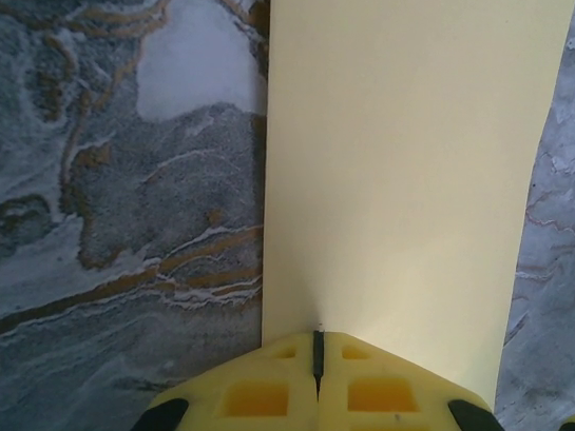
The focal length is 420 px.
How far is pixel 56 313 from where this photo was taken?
6.3cm

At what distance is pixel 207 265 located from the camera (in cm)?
7.4

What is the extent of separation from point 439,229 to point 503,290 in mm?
51

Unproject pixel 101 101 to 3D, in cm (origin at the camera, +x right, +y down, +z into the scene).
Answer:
(-2.5, -1.5, 5.7)

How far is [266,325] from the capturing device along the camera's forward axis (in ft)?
0.279

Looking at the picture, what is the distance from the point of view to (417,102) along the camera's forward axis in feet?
0.284

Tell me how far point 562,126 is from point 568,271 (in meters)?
0.070

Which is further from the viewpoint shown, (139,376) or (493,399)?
(493,399)

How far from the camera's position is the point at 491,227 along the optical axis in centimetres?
11.9

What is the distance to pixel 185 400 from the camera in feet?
0.213

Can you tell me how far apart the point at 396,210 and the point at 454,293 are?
4.2 cm

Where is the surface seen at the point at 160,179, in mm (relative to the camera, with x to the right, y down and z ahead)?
(-19, -6, 64)

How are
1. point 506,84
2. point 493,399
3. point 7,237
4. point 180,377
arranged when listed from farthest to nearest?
point 493,399
point 506,84
point 180,377
point 7,237

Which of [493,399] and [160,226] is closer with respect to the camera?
[160,226]

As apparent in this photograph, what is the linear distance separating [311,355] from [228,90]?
0.050 meters

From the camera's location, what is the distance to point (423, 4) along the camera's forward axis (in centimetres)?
8.0

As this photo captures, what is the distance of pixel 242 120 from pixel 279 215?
0.063 ft

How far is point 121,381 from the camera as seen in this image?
7.2cm

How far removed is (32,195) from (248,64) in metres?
0.036

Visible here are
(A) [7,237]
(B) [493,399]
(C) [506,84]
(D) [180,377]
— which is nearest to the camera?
(A) [7,237]

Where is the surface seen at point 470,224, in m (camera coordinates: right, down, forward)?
(0.051, 0.003, 0.113)

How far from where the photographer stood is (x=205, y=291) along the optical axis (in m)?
0.075
